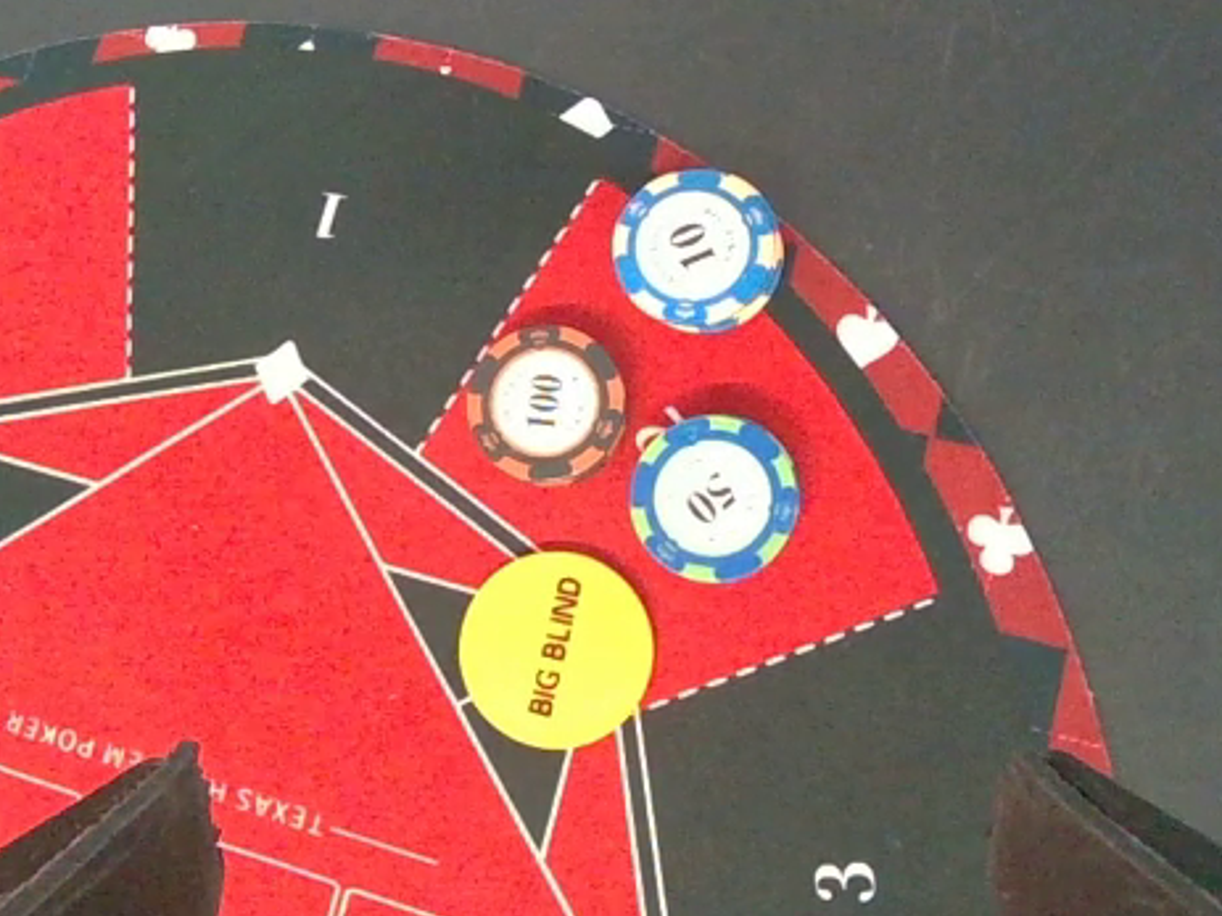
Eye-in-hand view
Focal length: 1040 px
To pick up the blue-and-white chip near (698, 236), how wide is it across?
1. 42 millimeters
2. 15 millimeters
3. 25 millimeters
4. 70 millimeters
1.
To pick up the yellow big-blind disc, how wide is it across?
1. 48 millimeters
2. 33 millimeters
1.
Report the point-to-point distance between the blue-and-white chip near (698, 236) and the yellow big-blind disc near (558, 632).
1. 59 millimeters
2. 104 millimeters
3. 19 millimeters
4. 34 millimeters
2.
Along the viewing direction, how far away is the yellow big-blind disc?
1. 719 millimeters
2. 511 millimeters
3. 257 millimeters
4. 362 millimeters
3.
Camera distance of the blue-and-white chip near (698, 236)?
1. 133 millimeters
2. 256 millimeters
2.
